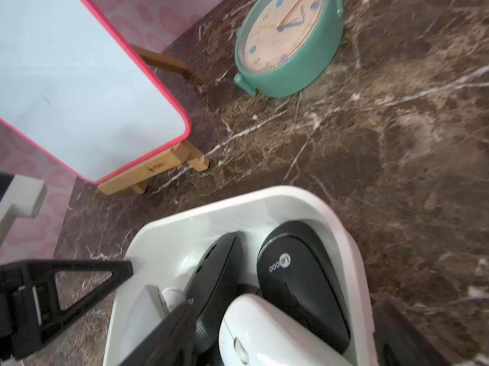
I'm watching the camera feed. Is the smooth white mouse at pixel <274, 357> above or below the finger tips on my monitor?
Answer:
Below.
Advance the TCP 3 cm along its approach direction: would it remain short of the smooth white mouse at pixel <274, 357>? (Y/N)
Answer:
N.
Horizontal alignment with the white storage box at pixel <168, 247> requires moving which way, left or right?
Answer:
left
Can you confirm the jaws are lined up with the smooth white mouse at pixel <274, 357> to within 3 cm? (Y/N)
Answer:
N.
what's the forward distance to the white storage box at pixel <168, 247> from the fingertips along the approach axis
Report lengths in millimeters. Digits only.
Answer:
138
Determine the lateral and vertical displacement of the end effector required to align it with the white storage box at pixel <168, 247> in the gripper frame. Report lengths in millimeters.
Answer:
left by 125 / down by 86
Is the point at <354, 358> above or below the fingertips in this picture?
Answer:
Below.
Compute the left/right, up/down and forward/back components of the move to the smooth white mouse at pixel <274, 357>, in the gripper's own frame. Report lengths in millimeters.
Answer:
left by 4 / down by 48 / forward by 12
